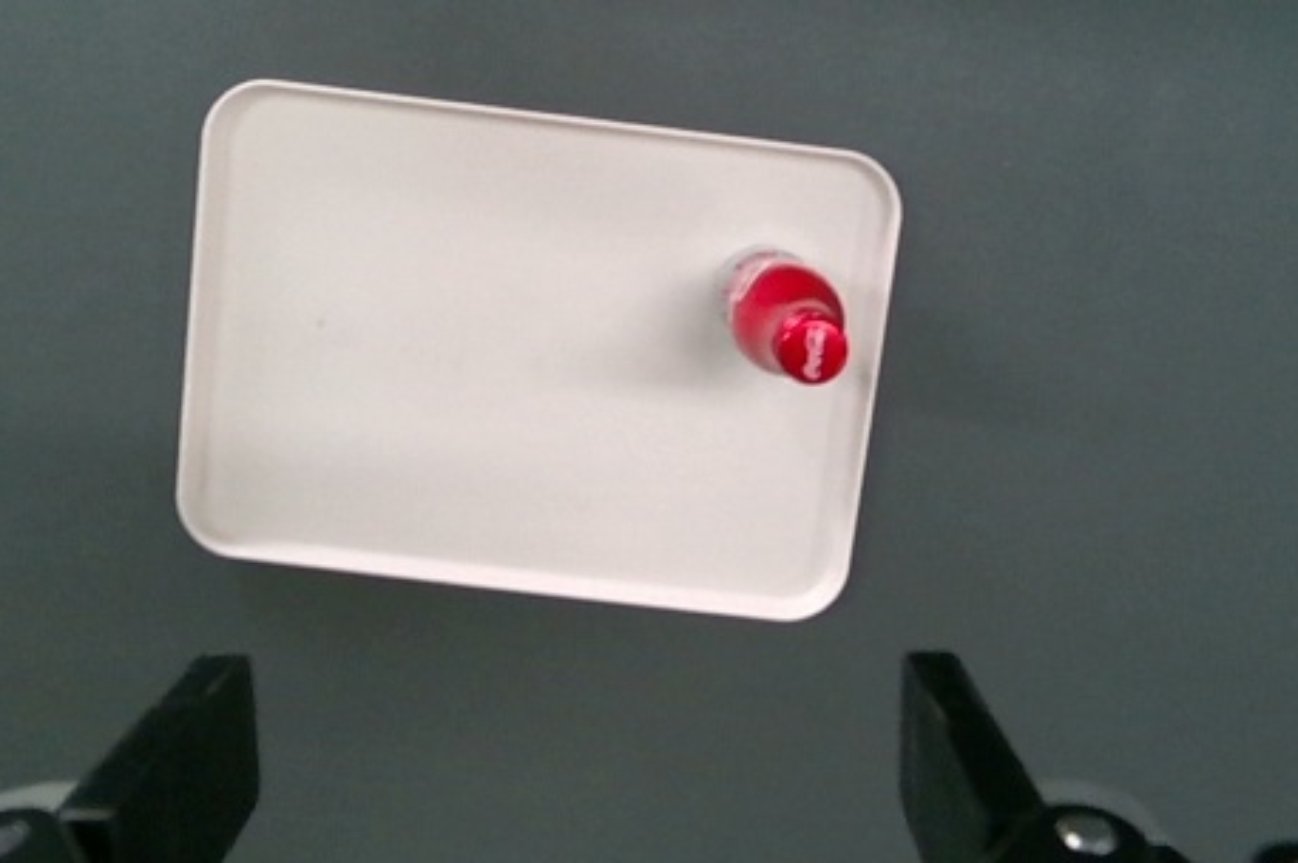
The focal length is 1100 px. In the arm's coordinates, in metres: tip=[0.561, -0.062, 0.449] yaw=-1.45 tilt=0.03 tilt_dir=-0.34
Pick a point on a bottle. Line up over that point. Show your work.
Bottle: at (782, 310)
Spot straight below the gripper: (611, 310)
Offset right in the image ≈ 0.072 m
Offset up in the image ≈ 0.017 m
Image right, in the arm's axes = (cos(yaw), sin(yaw)) = (cos(-1.45), sin(-1.45)) = (0.121, -0.993)
Image up, in the arm's axes = (-sin(yaw), cos(yaw)) = (0.993, 0.121)
Move = offset right · image right + offset up · image up = 0.072 · (0.121, -0.993) + 0.017 · (0.993, 0.121) = (0.026, -0.069) m
Goal = tip + move = (0.561, -0.062) + (0.026, -0.069) = (0.587, -0.131) m
Distance to move = √(0.026² + (-0.069)²) = 0.074 m
Already lined up (within 0.02 m)? 0.074 ≥ 0.02, so no
